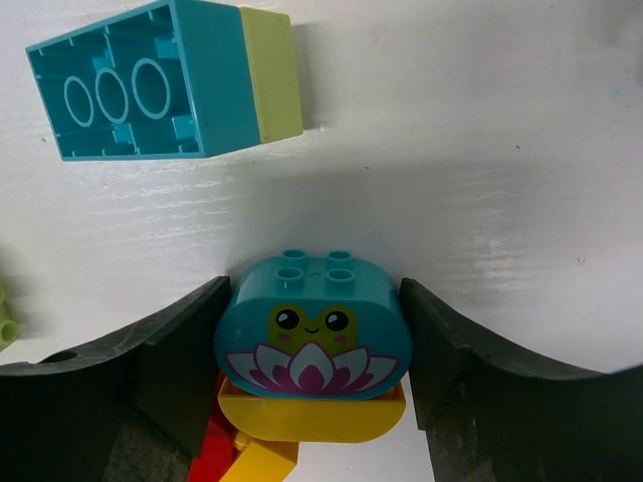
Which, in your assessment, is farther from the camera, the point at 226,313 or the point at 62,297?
the point at 62,297

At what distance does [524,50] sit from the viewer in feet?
0.41

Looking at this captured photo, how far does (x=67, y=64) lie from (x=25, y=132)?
0.140 ft

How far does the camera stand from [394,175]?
137 millimetres

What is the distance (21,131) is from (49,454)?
12.0 centimetres

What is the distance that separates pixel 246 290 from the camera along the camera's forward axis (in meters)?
0.12

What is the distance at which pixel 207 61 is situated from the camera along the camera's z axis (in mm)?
85

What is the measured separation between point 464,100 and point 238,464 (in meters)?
0.15

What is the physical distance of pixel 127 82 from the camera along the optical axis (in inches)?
3.69

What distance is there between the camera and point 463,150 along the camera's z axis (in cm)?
13.4

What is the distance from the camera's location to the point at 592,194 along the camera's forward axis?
0.14 m

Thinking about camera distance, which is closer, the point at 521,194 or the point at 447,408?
the point at 447,408

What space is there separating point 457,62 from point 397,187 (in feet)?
0.14

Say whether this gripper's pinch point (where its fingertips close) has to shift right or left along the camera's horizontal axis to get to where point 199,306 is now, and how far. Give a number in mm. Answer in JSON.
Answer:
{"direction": "left", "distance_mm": 32}

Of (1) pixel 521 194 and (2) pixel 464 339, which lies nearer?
(2) pixel 464 339

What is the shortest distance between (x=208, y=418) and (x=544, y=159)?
14.0 centimetres

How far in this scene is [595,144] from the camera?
0.13 metres

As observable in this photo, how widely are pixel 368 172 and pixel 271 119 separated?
0.146 ft

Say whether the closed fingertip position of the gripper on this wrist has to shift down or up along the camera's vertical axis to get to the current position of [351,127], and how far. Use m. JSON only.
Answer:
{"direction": "up", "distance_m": 0.056}

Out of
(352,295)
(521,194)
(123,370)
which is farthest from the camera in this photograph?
(521,194)

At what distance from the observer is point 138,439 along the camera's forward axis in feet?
0.25

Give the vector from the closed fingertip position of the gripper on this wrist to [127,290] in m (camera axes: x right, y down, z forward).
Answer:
(-0.073, 0.001, 0.003)

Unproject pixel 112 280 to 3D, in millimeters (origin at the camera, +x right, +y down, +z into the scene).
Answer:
(-84, 16, 151)

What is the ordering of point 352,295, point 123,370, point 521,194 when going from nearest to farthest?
1. point 123,370
2. point 352,295
3. point 521,194

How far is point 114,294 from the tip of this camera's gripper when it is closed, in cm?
7.9

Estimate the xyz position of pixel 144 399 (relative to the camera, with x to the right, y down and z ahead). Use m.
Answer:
(-0.038, 0.033, 0.080)

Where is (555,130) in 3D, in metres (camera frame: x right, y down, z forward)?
(0.076, -0.036, 0.132)
